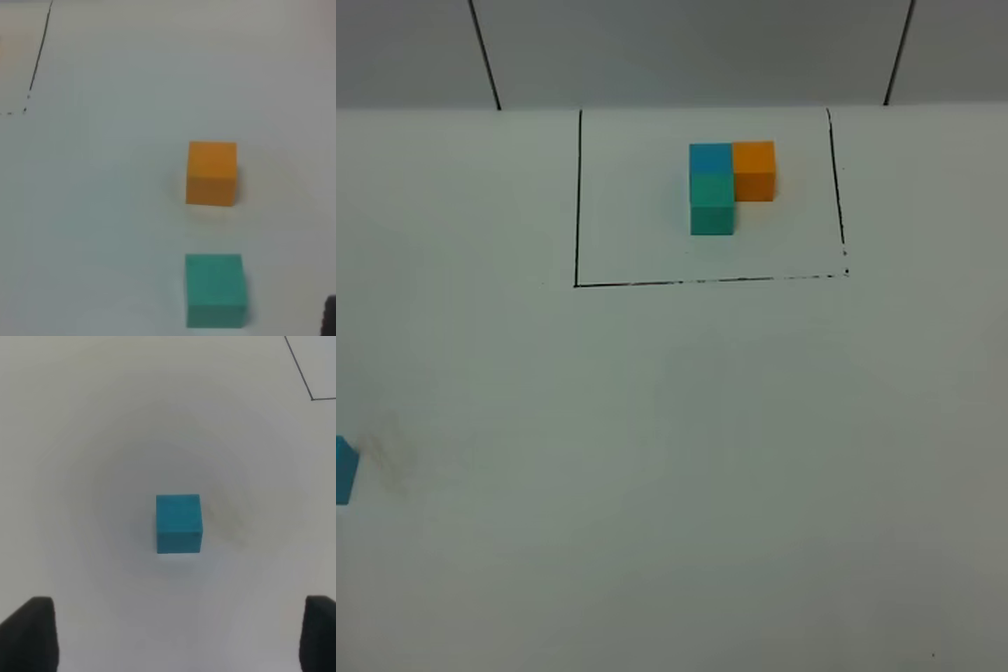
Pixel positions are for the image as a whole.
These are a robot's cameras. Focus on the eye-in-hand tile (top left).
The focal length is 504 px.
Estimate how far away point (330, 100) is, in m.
0.515
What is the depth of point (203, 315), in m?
0.354
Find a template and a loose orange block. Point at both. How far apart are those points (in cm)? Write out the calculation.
Template: pixel (3, 91), depth ≈ 55.6 cm
Loose orange block: pixel (211, 172), depth ≈ 41.5 cm
Offset across the image ≈ 22.1 cm
Depth offset = 55.6 − 41.5 = 14.1 cm
Distance = √(offset across the image² + depth offset²) = √(22.1² + 14.1²) = 26.2 cm
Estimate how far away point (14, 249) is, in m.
0.422
